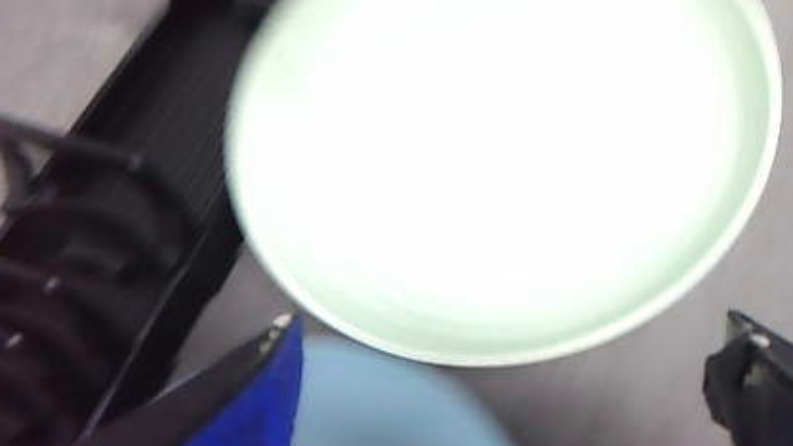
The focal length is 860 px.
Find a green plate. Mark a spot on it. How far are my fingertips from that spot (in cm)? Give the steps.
Where the fingertips would meet: at (511, 343), depth ~ 13.3 cm
Green plate: at (504, 134), depth ~ 32.4 cm
Forward = object depth - fingertip depth = 32.4 - 13.3 = 19.1 cm
Right of the fingertips ~ -0.3 cm
Down from the fingertips ~ -4.0 cm
Straight-line distance = sqrt(forward**2 + right**2 + down**2) = sqrt(19.1**2 + (-0.3)**2 + (-4.0)**2) = 19.5 cm
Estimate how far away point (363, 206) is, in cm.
31.1
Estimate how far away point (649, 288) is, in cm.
27.3
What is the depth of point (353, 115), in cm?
32.9
